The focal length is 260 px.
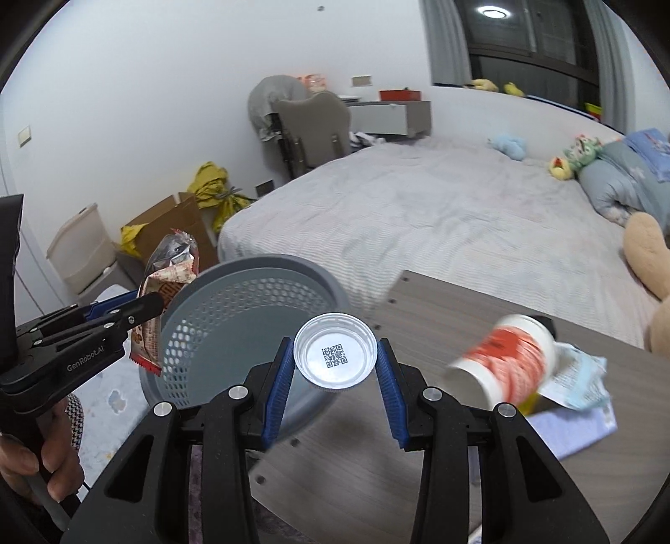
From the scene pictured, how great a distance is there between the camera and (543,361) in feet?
0.445

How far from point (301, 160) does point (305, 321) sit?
55.55 inches

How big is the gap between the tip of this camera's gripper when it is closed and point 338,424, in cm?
11.1

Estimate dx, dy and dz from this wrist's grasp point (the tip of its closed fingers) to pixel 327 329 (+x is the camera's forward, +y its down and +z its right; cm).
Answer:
(0.2, -1.1, -0.6)

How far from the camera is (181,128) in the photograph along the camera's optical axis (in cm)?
113.0

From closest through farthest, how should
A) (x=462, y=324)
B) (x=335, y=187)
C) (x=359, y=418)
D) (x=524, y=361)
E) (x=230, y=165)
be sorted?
1. (x=524, y=361)
2. (x=359, y=418)
3. (x=462, y=324)
4. (x=335, y=187)
5. (x=230, y=165)

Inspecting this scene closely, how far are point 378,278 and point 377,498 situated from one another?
1.292ft

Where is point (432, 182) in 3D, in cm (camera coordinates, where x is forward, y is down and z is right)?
(82.7, -35.0, 34.6)

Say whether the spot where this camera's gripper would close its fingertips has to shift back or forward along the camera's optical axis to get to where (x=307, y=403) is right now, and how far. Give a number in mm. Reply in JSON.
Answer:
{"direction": "forward", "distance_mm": 64}

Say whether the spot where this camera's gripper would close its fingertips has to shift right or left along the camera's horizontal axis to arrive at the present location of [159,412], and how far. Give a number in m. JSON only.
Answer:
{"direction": "left", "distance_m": 0.056}

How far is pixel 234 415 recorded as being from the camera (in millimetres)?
66

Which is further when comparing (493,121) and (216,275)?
(493,121)

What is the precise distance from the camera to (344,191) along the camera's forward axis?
0.829 metres

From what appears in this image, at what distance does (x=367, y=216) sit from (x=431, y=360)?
0.507m

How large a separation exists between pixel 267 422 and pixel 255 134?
1914 mm

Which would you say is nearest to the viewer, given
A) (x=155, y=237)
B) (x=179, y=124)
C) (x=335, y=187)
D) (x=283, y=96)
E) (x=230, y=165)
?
(x=335, y=187)

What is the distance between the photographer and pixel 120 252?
0.995 m

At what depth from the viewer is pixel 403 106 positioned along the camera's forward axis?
3.688 ft

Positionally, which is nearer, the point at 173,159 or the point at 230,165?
the point at 173,159

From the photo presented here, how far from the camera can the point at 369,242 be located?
1.897 feet

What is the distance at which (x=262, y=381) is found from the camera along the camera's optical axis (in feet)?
0.286

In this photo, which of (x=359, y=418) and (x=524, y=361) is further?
(x=359, y=418)

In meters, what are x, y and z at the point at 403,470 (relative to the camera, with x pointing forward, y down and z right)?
(0.156, 0.150, 0.053)

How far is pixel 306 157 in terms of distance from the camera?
4.918 feet

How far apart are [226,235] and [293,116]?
0.962 m

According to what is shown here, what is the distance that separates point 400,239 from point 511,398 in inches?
18.75

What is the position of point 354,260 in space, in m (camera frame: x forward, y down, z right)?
(0.540, -0.042, 0.040)
